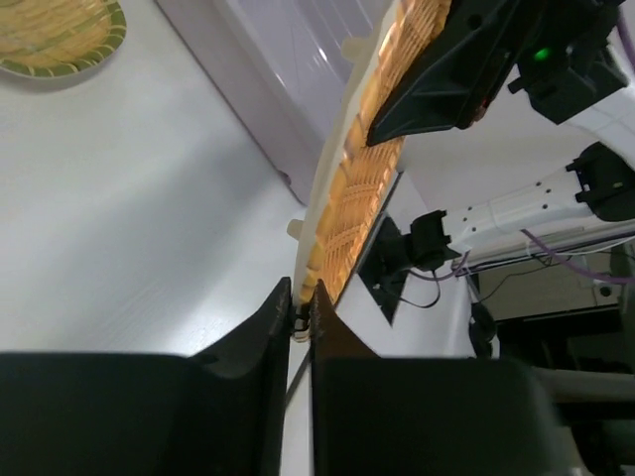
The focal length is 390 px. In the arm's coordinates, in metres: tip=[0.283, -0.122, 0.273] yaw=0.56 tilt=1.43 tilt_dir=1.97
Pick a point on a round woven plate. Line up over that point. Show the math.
Round woven plate: pixel (52, 39)
Where the gripper would land: (67, 362)
Gap right in the image ≈ -0.096 m
Gap up in the image ≈ 0.278 m
Image right, in the arm's axes = (cos(yaw), sin(yaw)) = (cos(0.56), sin(0.56)) = (0.847, 0.531)
Image up, in the arm's axes = (-sin(yaw), cos(yaw)) = (-0.531, 0.847)
Move = gap right × image right + gap up × image up = -0.096 × (0.847, 0.531) + 0.278 × (-0.531, 0.847) = (-0.229, 0.184) m
New position = tip + move = (0.283, -0.122) + (-0.229, 0.184) = (0.054, 0.062) m
Length of the move = √((-0.229)² + 0.184²) = 0.294 m
Lined up already (within 0.02 m)? 0.294 ≥ 0.02, so no
